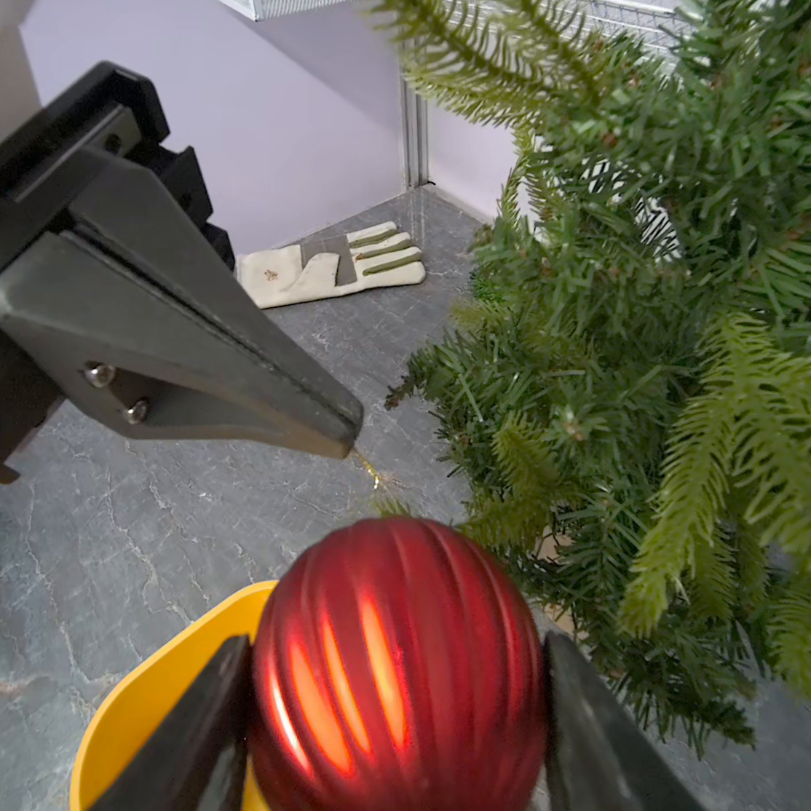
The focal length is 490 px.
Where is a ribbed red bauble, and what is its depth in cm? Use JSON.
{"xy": [397, 734], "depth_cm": 6.9}
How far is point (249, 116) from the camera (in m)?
0.666
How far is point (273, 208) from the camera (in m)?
0.746
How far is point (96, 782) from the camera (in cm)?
28.1
